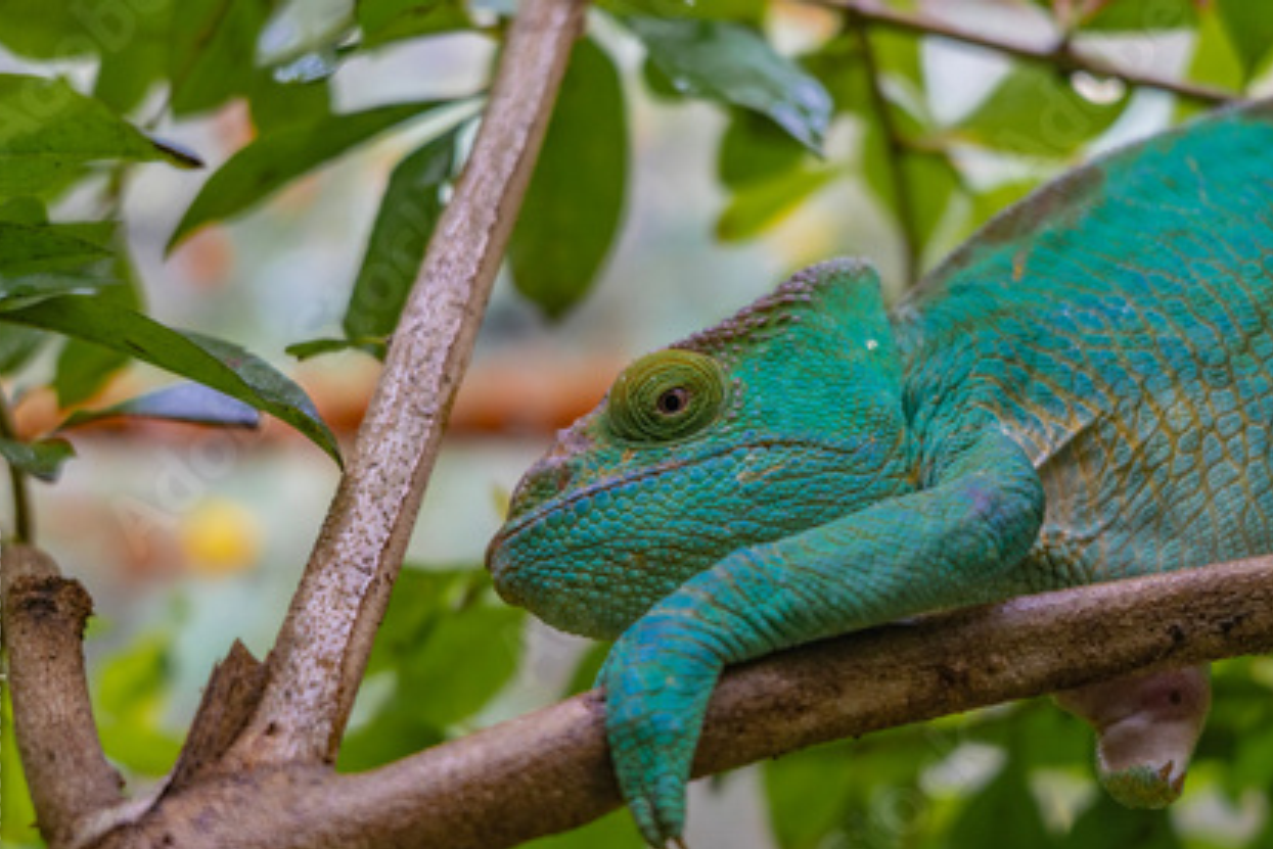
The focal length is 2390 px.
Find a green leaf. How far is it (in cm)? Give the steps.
Position in the image: (179, 357)
Opposite edges: (1, 311), (335, 439)
Size in pixels = √((335 − 1)² + (439 − 311)²) = 358 px
Physical size ≈ 6.0 cm
Distance = focal length × physical size ÷ size in pixels = 2390 × 6.0 ÷ 358 = 40.1 cm
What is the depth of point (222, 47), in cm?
55.1
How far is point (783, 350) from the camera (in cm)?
44.3
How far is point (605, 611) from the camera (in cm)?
42.8
